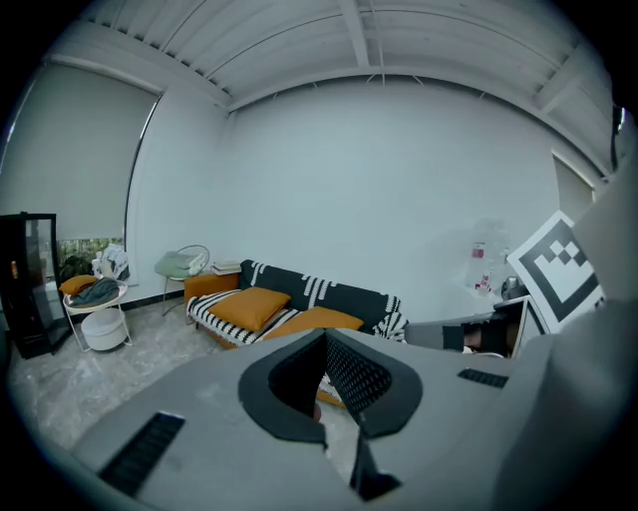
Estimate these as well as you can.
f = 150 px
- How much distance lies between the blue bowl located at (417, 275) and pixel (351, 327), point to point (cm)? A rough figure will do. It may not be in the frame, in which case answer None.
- None
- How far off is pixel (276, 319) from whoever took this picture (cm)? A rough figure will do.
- Pixel (276, 319) sits about 102 centimeters away.
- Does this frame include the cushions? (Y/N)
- Y.
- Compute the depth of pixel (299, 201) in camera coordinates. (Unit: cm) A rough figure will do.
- About 130 centimeters.
